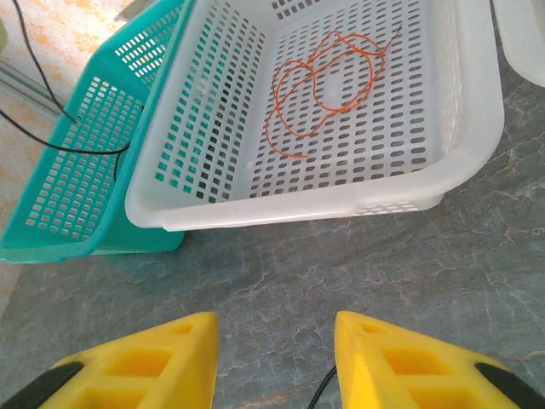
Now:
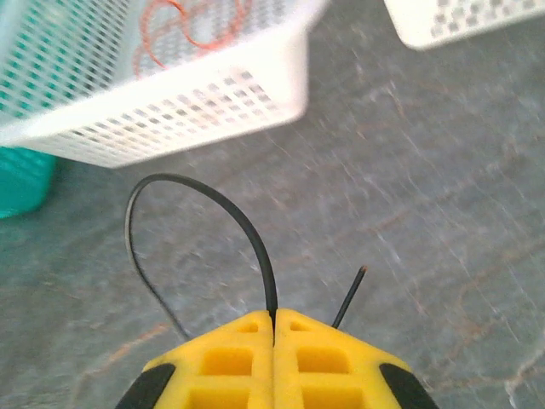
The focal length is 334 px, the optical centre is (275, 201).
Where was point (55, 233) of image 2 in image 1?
[190, 275]
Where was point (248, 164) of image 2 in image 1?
[373, 246]
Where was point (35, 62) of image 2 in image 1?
[186, 131]
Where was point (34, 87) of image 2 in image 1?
[184, 154]
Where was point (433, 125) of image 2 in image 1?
out of view
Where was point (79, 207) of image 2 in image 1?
[210, 255]
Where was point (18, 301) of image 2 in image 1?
hidden
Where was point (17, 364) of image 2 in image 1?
hidden
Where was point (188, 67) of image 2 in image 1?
[336, 198]
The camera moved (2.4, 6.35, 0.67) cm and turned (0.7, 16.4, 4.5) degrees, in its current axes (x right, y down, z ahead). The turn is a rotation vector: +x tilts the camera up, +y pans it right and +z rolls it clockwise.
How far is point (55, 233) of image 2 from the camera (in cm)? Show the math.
In image 1: (190, 275)
Lens distortion: small
With the camera's turn undone = (190, 275) rotated by (-0.7, -16.4, -4.5) degrees = (84, 300)
Parallax in y = 300 - 233 = 67 px
Pixels from centre = 300 - 201 = 99 px
Depth = (focal length × move down - pixels from centre × move ahead) / parallax = (334 × 6.35 - 99 × 0.67) / 67 = (2120.9 - 66.33) / 67 = 2054.57 / 67 = 30.7 cm
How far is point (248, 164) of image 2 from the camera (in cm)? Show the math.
In image 1: (373, 246)
Lens distortion: small
With the camera's turn undone = (373, 246) rotated by (-0.7, -16.4, -4.5) degrees = (278, 244)
Parallax in y = 244 - 164 = 80 px
Pixels from centre = 244 - 201 = 43 px
Depth = (focal length × move down - pixels from centre × move ahead) / parallax = (334 × 6.35 - 43 × 0.67) / 80 = (2120.9 - 28.81) / 80 = 2092.09 / 80 = 26.2 cm
